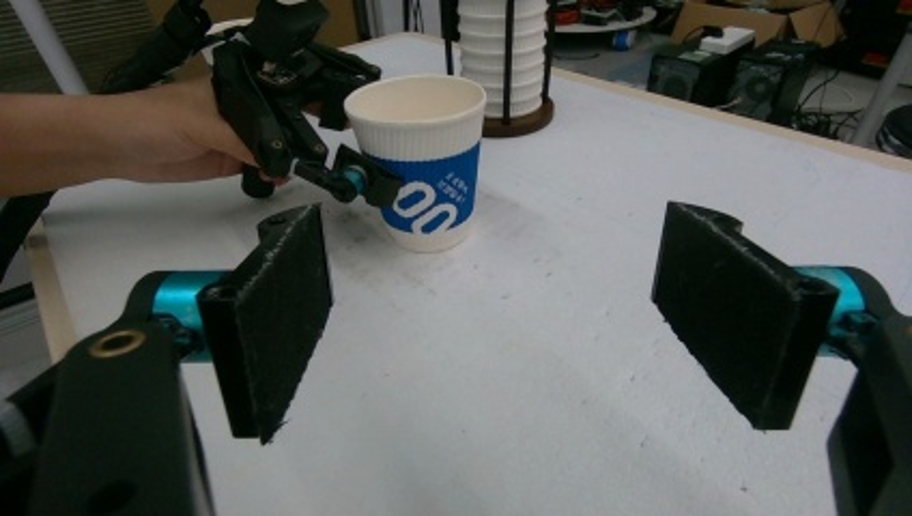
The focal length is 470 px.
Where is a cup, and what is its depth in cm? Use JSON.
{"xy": [435, 140], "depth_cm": 24.6}
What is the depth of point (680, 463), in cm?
18.7
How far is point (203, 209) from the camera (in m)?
0.36
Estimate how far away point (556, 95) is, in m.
0.50
